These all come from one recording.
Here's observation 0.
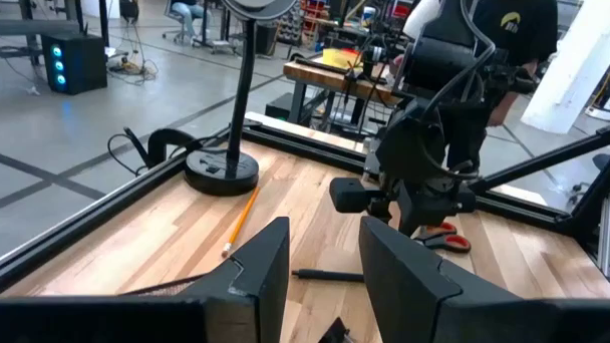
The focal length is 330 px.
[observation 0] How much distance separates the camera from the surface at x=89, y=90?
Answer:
3.189 metres.
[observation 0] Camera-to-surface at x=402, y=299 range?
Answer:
0.074 metres.
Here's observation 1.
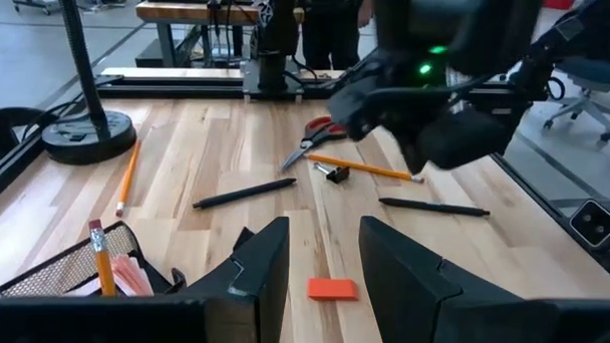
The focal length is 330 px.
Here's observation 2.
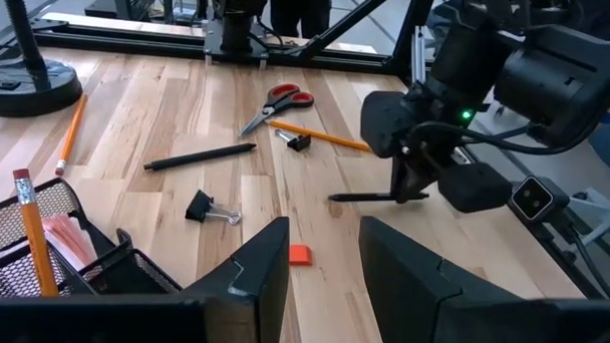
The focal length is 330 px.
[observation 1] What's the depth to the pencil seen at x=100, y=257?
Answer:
0.201 metres.
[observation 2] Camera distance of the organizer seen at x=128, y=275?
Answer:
0.262 metres.
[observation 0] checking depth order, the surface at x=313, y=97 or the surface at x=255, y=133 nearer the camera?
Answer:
The surface at x=255, y=133.
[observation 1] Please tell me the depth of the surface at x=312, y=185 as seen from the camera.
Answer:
0.474 metres.
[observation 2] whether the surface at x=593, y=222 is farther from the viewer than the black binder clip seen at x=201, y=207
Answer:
Yes.
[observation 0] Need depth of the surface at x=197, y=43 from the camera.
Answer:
5.499 metres.
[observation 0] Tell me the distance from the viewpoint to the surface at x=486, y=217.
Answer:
0.640 metres.
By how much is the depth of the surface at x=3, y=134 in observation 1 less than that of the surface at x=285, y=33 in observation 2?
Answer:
0.143 metres.
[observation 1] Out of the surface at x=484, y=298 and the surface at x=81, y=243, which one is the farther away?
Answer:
The surface at x=81, y=243.
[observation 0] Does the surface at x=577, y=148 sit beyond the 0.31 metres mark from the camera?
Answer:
Yes.
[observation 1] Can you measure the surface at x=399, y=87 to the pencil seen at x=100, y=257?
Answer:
0.269 metres.
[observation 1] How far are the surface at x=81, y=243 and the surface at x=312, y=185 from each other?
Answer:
0.286 metres.
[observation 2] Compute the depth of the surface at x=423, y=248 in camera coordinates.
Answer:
0.080 metres.
